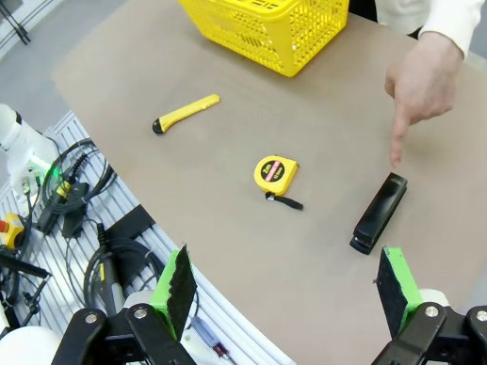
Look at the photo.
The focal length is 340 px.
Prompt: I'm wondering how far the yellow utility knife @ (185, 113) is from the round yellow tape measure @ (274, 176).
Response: 9.5 in.

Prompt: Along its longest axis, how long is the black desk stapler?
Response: 4.7 in.

